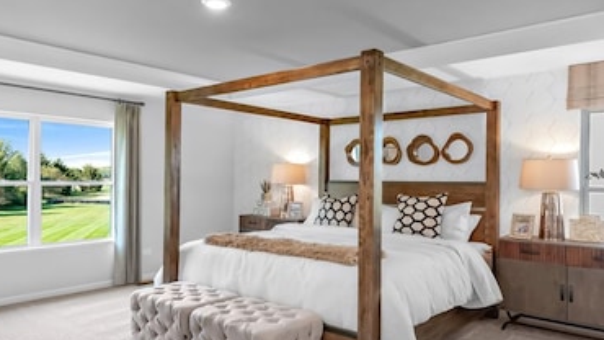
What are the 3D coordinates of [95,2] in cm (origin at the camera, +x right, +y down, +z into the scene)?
(-135, -108, 327)

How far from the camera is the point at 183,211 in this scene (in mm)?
6821

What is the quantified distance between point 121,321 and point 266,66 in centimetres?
282

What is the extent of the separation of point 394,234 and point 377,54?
2.23 metres

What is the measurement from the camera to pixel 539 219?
4.80m

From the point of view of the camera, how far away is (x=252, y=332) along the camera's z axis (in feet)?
9.19

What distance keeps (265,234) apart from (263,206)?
6.51 ft

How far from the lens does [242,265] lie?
3.78 meters

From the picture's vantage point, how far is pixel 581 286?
4218mm

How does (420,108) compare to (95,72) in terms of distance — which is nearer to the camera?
(95,72)

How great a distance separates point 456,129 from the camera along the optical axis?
18.0 ft

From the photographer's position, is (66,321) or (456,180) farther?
(456,180)

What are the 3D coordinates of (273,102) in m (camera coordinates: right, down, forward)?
(-0.41, -0.90, 6.86)

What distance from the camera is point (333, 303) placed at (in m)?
3.21

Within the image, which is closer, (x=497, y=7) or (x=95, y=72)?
(x=497, y=7)

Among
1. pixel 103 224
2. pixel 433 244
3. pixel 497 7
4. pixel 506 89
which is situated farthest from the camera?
pixel 103 224

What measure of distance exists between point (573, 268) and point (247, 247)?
2.71 metres

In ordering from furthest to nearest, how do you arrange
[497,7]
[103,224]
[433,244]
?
[103,224] > [433,244] > [497,7]

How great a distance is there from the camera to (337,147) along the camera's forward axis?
21.2ft

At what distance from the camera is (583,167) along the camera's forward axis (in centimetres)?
474

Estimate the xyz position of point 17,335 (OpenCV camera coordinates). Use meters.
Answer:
(-2.36, 1.37, 3.89)

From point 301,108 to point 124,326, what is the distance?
12.4 ft

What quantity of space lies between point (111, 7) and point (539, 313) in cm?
419
